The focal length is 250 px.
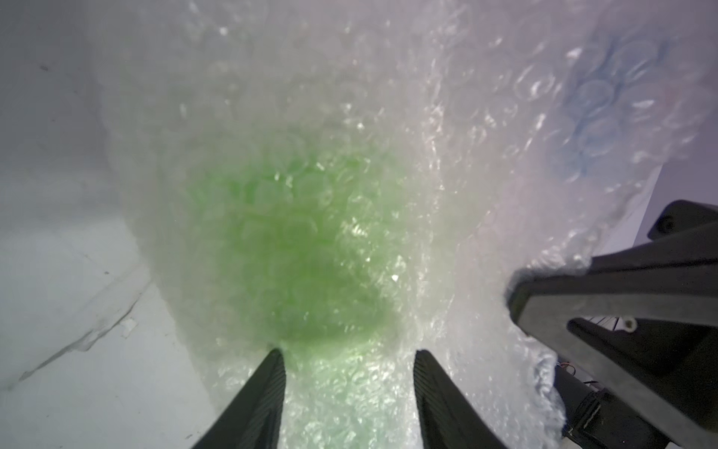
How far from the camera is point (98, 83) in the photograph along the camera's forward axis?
99mm

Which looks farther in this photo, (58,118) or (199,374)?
(199,374)

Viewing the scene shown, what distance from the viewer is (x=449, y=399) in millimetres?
69

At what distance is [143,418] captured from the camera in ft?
0.483

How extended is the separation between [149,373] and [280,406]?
3.96 inches

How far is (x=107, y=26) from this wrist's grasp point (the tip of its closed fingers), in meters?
0.152

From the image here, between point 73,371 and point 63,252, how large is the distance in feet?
0.199

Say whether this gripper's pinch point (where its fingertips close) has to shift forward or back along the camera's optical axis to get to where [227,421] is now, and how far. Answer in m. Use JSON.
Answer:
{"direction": "back", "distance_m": 0.033}

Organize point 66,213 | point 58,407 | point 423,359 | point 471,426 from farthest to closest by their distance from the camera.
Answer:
point 58,407 → point 66,213 → point 423,359 → point 471,426

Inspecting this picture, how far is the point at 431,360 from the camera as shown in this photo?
8.5 centimetres

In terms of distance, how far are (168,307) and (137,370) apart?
0.128 feet

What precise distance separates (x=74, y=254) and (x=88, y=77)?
7.1 cm

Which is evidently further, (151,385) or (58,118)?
(151,385)

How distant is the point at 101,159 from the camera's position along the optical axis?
0.348 feet

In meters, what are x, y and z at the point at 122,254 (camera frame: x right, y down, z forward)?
(-0.110, 0.015, 0.119)

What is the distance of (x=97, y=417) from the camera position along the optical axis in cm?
13.6

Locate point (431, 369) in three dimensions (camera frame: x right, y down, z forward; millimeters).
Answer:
(25, 45, 81)

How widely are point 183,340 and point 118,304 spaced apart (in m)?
0.037

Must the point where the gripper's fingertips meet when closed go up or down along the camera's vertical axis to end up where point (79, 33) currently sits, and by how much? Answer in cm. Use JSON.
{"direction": "up", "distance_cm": 11.6}

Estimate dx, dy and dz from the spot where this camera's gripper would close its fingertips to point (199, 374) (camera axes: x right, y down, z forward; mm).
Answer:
(-95, 38, 59)

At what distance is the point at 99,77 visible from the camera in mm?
99

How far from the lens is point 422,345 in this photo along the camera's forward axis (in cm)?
17.9

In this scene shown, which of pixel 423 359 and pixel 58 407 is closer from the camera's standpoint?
pixel 423 359

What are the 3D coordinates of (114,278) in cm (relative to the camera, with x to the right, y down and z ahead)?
(-11.5, 2.6, 12.1)

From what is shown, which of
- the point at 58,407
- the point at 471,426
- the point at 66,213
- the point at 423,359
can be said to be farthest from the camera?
the point at 58,407

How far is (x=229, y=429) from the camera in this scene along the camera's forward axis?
0.060 m

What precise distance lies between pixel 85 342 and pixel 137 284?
0.035m
